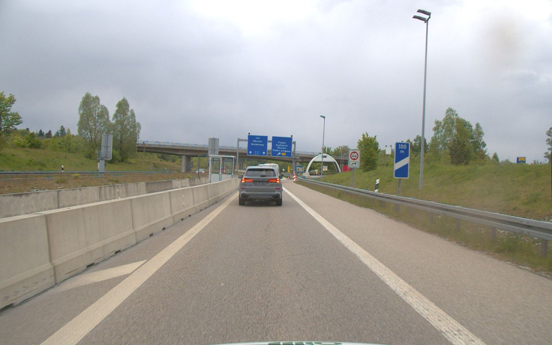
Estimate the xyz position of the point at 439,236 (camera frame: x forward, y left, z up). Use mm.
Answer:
(11420, -3912, -1574)

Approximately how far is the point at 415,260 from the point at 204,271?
377cm

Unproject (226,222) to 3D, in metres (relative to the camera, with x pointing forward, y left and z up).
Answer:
(13.97, 1.64, -1.51)

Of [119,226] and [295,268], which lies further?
[119,226]

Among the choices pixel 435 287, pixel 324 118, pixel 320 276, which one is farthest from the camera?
pixel 324 118

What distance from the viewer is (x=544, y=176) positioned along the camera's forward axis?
20.5m

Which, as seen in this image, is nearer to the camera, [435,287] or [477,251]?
[435,287]

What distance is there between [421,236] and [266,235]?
3.86m

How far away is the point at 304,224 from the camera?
13.6 meters

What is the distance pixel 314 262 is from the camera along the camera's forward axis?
7897mm

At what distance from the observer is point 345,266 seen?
25.0 feet

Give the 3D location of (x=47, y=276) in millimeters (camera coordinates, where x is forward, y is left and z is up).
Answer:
(5833, 2931, -1281)

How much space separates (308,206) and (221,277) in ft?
46.1

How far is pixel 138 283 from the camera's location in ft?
20.4

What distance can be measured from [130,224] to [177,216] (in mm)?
4133

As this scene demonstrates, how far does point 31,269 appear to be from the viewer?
5553 millimetres

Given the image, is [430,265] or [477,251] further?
[477,251]

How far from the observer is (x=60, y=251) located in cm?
634

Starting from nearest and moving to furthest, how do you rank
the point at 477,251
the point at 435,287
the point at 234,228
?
1. the point at 435,287
2. the point at 477,251
3. the point at 234,228

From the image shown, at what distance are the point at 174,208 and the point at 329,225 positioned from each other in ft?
14.9

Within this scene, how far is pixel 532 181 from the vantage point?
66.9 ft

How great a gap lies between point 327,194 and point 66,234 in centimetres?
2552

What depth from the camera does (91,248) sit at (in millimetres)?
7302
